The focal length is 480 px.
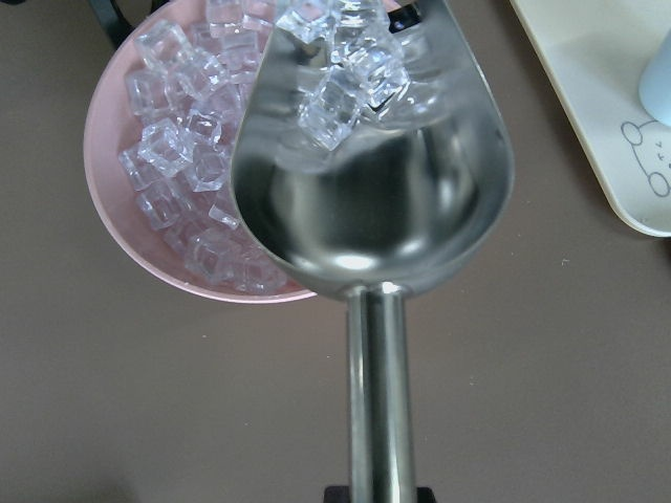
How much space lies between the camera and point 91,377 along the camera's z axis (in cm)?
32.3

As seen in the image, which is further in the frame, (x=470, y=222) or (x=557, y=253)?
(x=557, y=253)

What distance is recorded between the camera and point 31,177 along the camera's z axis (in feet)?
1.21

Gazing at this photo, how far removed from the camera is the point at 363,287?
0.362 ft

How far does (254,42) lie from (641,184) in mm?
273

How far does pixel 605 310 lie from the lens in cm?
31.3

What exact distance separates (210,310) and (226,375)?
45 millimetres

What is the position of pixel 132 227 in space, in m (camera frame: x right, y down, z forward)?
(-0.114, -0.012, 0.270)

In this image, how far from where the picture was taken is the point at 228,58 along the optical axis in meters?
0.29

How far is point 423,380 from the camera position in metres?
0.31

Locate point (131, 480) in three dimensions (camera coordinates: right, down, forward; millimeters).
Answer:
(-129, 145, 303)

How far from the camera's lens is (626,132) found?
344 millimetres

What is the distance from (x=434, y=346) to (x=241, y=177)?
219 mm

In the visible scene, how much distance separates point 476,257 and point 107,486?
27.9 centimetres

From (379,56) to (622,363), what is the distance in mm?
268

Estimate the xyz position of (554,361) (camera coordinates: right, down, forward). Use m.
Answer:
(0.137, 0.070, 0.306)

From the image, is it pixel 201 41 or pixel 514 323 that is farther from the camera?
pixel 514 323

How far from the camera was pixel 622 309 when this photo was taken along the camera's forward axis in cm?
31.2

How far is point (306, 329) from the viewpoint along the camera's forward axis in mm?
322

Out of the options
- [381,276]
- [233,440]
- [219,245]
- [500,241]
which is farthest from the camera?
[500,241]

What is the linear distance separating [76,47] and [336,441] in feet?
1.22

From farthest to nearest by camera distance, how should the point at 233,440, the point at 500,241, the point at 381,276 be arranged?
the point at 500,241, the point at 233,440, the point at 381,276

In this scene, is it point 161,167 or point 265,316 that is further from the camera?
point 265,316
